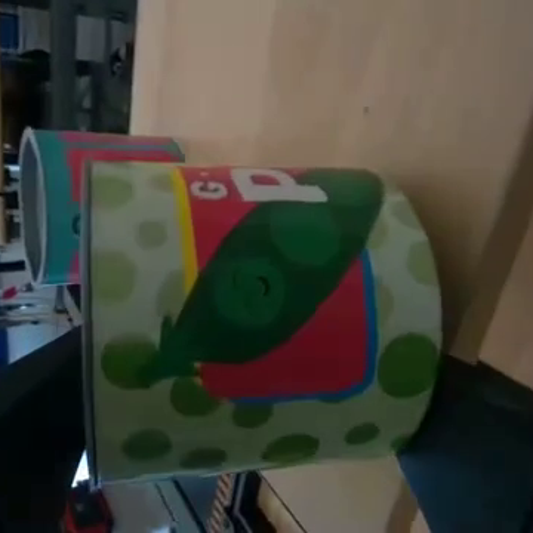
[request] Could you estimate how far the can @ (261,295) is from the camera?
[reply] 76 mm
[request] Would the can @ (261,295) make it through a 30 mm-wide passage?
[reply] no
